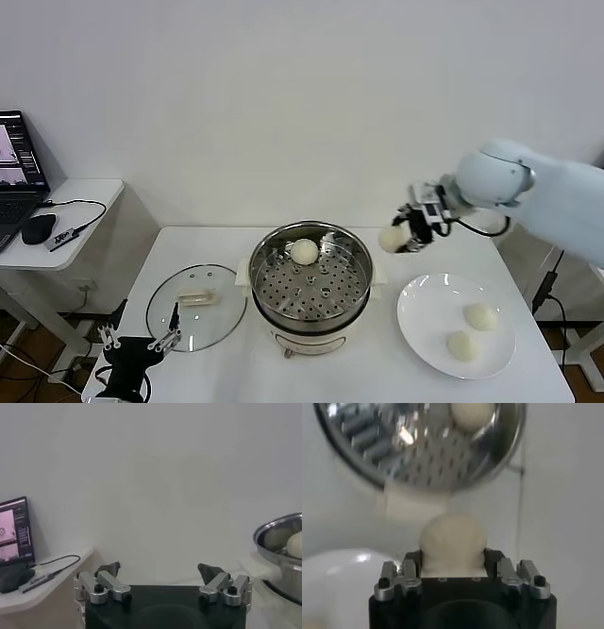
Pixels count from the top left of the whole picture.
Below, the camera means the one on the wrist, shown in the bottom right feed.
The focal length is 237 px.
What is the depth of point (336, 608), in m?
0.420
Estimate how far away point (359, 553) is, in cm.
42.6
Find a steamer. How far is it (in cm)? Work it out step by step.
Pixel: (420, 423)
Edges: (324, 429), (523, 429)
Size in pixels = 523 - 324 = 199 px
Real size: about 28.1 cm
Distance = focal length * real size / size in pixels = 237 * 28.1 / 199 = 33.5 cm
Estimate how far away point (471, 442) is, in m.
0.398
